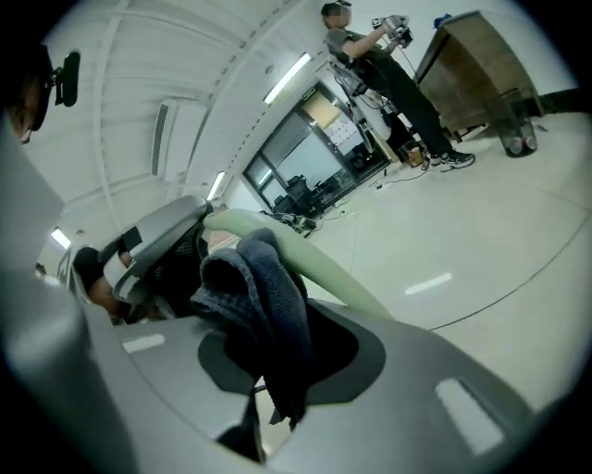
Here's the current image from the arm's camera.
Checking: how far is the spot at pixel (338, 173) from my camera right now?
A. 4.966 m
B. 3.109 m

B. 3.109 m

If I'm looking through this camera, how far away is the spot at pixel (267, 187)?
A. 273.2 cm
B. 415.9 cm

B. 415.9 cm

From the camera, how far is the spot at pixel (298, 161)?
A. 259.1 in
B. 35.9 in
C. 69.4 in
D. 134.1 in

D. 134.1 in

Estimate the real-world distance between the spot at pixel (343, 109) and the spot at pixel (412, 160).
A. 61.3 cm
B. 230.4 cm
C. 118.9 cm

B. 230.4 cm

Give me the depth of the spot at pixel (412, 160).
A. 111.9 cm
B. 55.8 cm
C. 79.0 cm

A. 111.9 cm

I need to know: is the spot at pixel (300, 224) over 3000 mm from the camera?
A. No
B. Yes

A. No

